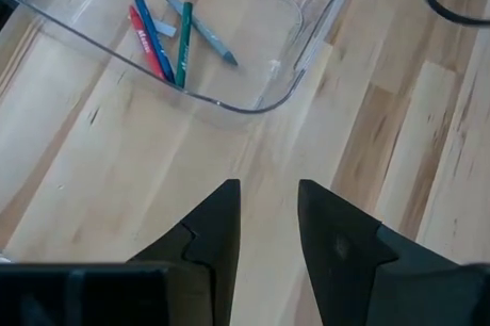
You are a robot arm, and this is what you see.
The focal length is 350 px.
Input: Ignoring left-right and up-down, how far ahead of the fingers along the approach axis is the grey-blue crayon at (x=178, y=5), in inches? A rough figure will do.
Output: about 9 in
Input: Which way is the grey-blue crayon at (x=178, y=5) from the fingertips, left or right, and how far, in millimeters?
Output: 70 mm to the left
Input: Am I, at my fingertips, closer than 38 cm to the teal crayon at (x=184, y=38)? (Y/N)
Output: Y
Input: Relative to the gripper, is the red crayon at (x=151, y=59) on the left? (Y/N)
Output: Y
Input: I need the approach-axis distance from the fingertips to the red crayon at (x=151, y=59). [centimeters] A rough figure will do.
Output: about 21 cm
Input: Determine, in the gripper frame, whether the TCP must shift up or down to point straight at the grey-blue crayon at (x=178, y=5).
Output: up
